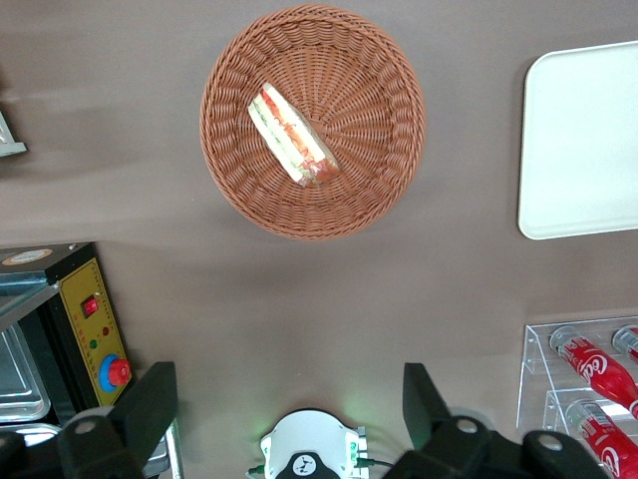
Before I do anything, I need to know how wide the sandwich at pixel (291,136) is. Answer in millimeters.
55 millimeters
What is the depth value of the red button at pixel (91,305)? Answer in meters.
The camera is 0.589 meters from the red button at pixel (91,305).
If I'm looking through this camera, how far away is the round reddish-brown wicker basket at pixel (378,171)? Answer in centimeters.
That's 55.3 centimeters.
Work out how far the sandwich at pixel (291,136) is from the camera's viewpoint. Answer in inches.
The sandwich at pixel (291,136) sits about 18.1 inches away.
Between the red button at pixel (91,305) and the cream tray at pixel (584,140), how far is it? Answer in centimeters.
Roughly 77.4 centimeters.
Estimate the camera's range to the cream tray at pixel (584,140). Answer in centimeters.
55.5 centimeters from the camera.
